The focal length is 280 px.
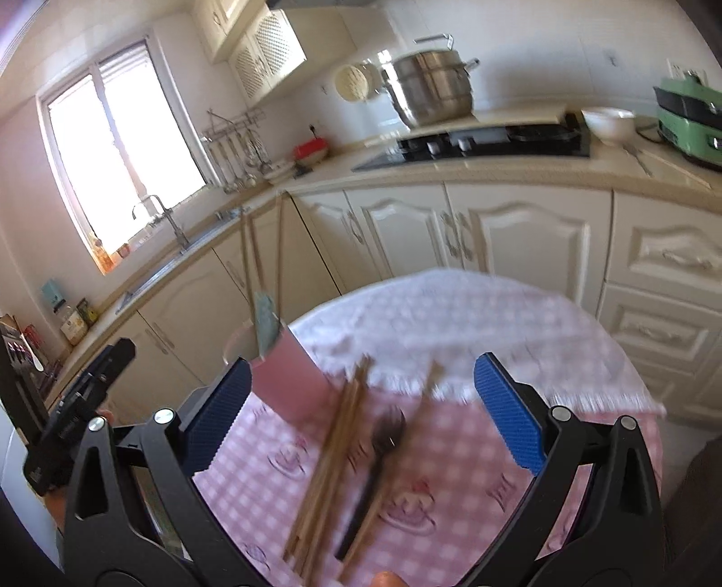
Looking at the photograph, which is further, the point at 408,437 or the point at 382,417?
the point at 382,417

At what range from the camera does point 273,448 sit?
10.80 inches

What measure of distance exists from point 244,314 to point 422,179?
96.7 cm

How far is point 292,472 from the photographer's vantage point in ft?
0.793

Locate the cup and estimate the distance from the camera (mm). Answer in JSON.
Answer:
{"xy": [289, 379], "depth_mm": 272}

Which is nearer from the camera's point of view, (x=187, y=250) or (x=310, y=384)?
(x=310, y=384)

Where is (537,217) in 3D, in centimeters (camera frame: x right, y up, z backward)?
(37.7, 13.1, -51.1)

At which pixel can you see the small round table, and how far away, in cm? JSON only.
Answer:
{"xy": [474, 307], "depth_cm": 34.2}

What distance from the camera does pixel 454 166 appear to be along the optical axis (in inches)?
23.56

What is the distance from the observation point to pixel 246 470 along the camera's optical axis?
25.4 centimetres

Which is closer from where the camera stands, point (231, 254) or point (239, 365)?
point (239, 365)

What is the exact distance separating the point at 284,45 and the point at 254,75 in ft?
1.297

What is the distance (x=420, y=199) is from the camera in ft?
2.414

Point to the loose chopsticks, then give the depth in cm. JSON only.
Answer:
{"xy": [330, 470], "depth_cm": 23.1}

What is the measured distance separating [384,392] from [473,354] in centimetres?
10.9

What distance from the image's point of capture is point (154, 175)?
128.6 cm

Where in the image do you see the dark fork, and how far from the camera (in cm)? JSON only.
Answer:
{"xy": [379, 456], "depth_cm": 23.1}

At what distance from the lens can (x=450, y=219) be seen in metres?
0.703

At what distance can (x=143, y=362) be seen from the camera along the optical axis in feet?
2.903

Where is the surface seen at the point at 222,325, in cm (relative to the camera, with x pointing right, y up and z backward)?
(-63.5, -21.4, -113.1)

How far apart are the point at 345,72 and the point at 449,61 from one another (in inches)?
30.78
